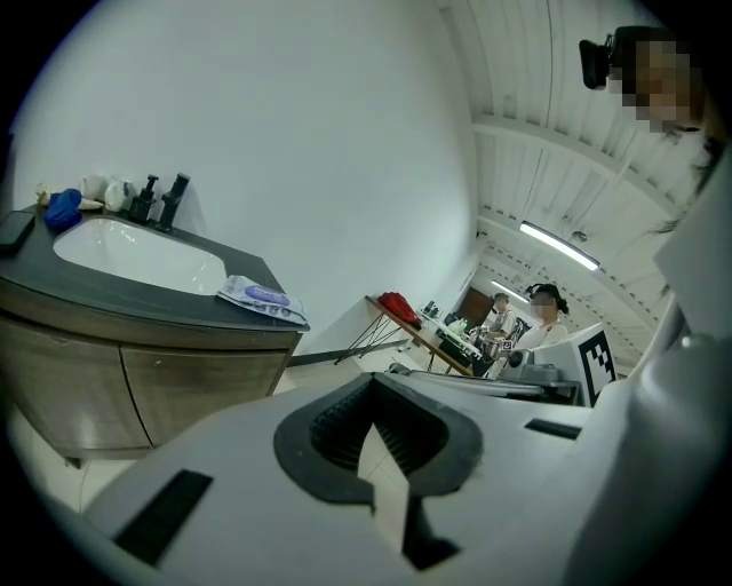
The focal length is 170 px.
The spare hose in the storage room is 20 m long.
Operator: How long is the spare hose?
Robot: The spare hose is 20 m long.
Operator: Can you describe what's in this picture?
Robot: A fisheye view past a gripper shows a vanity with a sink and some items on it, with people and tables further back in a white-walled room.
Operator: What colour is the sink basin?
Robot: White
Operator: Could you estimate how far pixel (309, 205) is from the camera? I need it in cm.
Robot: 72 centimetres
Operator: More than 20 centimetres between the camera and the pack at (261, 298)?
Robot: yes
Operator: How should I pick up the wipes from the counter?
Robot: Grip the soft packet gently by its sides and lift it without squeezing hard.
